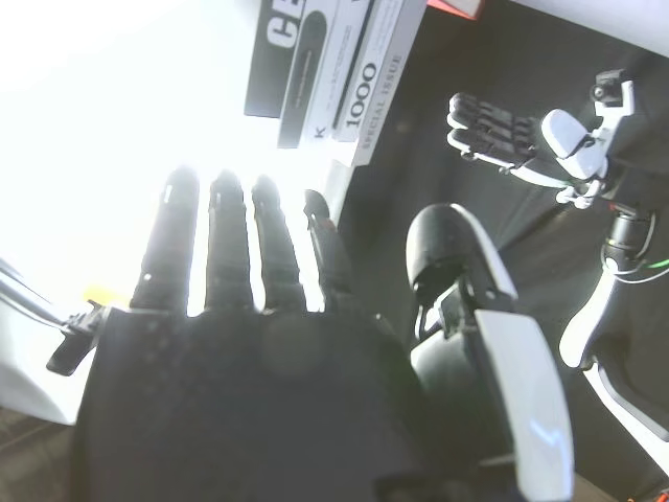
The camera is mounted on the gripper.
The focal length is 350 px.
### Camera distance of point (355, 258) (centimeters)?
Roughly 127 centimeters.

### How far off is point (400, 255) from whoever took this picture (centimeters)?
That's 122 centimeters.

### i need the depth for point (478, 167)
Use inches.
I'd say 40 inches.

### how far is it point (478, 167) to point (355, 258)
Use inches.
About 20 inches, straight-line.

